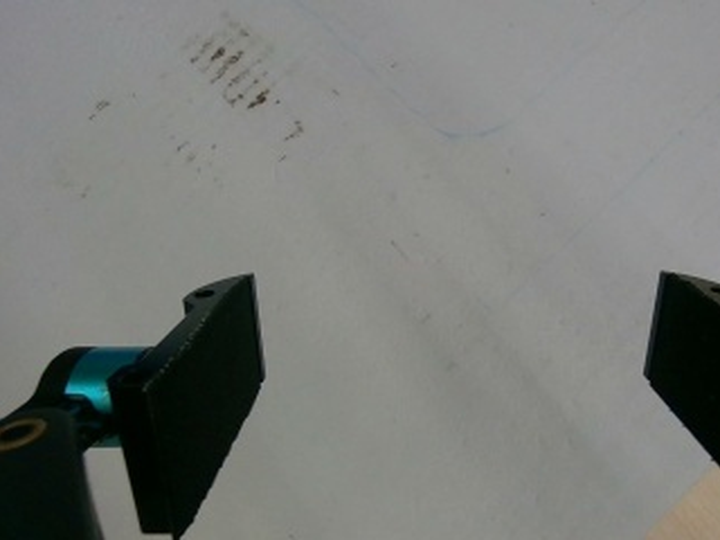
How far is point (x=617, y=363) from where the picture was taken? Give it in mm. 235 mm
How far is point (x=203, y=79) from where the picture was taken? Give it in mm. 317 mm
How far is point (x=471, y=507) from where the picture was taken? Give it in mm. 232 mm
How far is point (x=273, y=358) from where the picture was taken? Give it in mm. 267 mm
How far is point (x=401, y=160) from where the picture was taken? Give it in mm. 281 mm
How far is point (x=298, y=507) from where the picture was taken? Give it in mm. 247 mm
